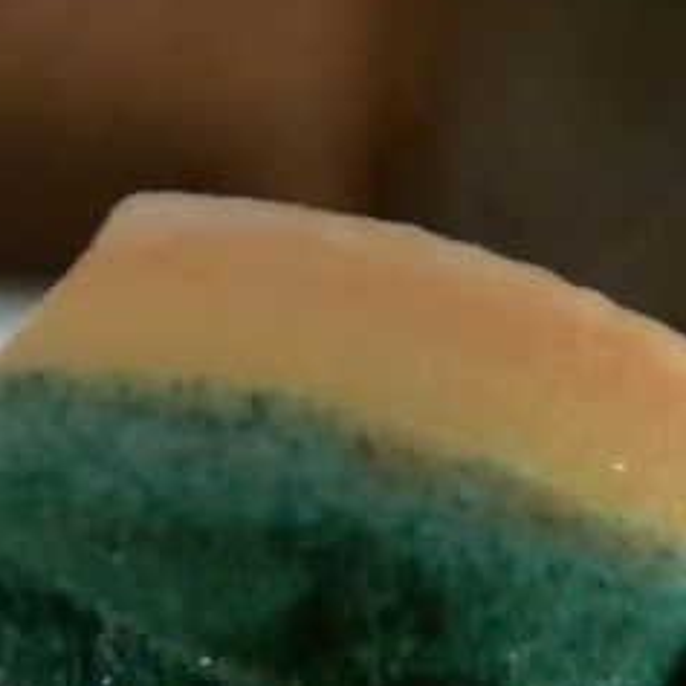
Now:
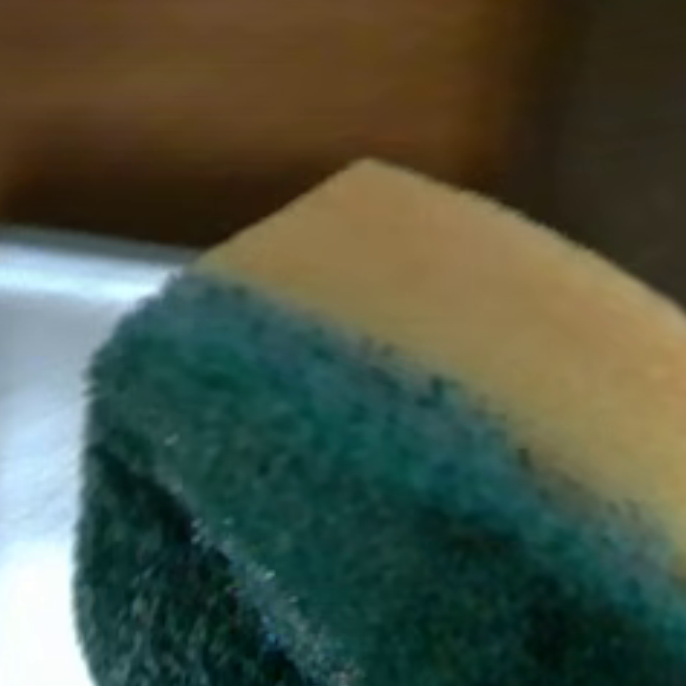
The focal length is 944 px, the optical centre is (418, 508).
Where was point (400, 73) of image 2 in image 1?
out of view
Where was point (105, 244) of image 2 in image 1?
out of view
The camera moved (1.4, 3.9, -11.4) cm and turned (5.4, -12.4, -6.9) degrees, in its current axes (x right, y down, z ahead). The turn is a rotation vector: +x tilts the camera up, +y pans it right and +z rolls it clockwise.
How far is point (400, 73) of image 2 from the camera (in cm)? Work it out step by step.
Match in image 1: out of view, so can't triangulate
Depth by eye ≈ 28.3 cm
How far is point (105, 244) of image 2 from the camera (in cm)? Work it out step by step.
Match in image 1: out of view, so can't triangulate
Depth by eye ≈ 29.8 cm
